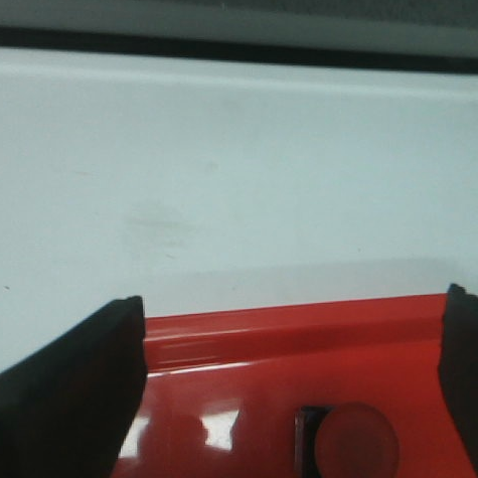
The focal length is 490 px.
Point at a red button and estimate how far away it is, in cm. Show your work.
Position in the image: (356, 442)
Edges: (316, 440), (396, 440)
Span in pixels = 396 - 316 = 80 px
True span ≈ 3.7 cm
Depth = focal length × true span / span in pixels = 490 × 3.7 / 80 = 22.7 cm
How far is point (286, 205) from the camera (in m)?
0.341
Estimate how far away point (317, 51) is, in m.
0.397
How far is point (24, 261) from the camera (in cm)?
29.2
